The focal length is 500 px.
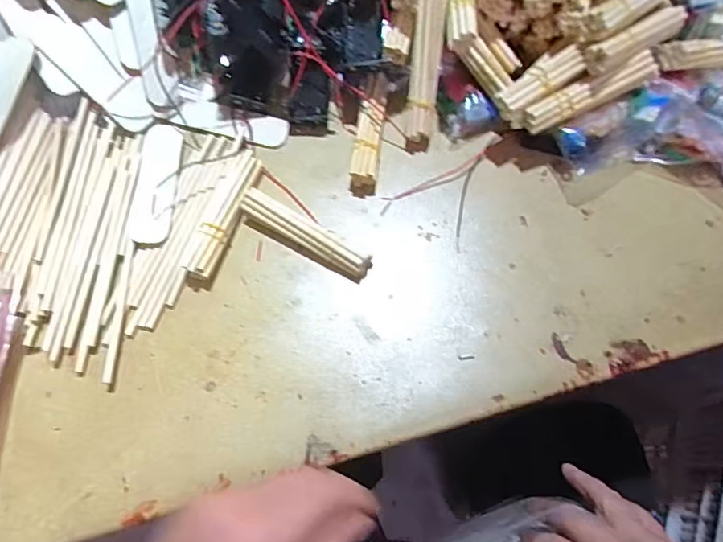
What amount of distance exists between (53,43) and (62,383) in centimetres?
25.4

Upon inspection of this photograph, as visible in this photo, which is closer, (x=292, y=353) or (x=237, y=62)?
(x=292, y=353)

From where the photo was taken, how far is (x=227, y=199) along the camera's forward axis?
36.3 centimetres

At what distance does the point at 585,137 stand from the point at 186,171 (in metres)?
0.301

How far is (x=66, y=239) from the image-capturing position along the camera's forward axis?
356 mm

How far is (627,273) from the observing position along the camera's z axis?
35.1cm

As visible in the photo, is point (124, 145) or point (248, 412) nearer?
point (248, 412)

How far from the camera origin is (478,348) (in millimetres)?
331

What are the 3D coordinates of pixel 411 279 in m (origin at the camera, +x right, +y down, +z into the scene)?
(0.036, 0.006, 0.354)

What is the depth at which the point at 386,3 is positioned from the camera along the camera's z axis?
37.0cm

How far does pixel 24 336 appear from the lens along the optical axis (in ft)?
1.099

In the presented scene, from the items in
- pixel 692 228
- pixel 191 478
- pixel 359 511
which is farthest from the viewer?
pixel 692 228

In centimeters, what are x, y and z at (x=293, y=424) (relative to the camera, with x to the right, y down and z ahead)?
(-4.3, 9.7, 31.5)

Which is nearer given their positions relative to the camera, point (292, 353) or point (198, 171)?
point (292, 353)

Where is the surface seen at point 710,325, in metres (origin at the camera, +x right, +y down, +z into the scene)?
(0.234, 0.036, 0.332)

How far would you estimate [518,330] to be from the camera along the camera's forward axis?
0.338 metres

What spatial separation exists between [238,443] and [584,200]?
0.989ft

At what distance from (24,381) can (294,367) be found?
18.0 centimetres

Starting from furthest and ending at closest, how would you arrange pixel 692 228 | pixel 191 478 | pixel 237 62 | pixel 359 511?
1. pixel 237 62
2. pixel 692 228
3. pixel 191 478
4. pixel 359 511

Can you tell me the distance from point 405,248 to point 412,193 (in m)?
0.046

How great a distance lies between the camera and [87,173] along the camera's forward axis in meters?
0.375

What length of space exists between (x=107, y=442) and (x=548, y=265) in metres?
0.318

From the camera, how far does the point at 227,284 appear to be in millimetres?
356
